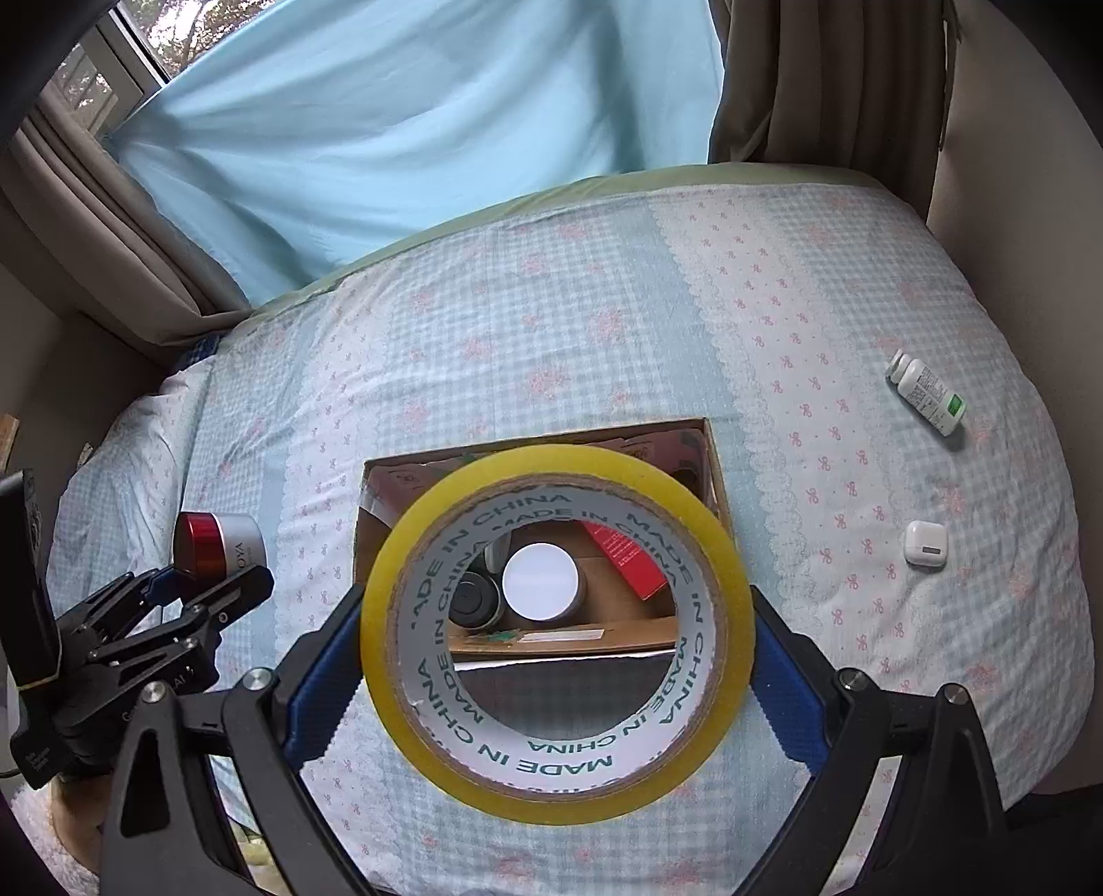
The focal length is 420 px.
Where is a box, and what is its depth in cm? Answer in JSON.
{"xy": [714, 469], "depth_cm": 29.9}
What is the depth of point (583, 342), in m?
0.48
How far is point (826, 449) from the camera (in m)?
0.37
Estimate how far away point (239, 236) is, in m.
0.76
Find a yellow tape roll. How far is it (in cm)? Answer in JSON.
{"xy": [552, 786], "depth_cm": 8.2}
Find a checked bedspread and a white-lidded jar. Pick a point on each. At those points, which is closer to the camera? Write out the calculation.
Checked bedspread: pixel (621, 311), depth ≈ 48.8 cm
White-lidded jar: pixel (542, 581), depth ≈ 36.0 cm
Depths: 36.0 < 48.8
Closer to the camera: white-lidded jar
